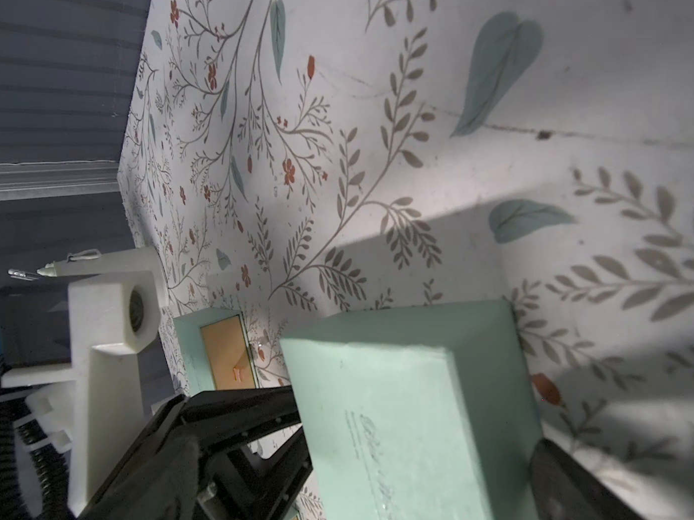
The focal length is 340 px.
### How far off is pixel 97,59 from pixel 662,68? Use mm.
548 mm.

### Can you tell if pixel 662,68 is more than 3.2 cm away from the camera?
Yes.

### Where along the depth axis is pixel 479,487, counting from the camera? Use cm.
7.8 cm.

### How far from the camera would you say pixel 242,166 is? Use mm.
230 mm.

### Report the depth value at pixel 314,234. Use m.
0.180 m.

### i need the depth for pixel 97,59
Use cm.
42.8 cm.

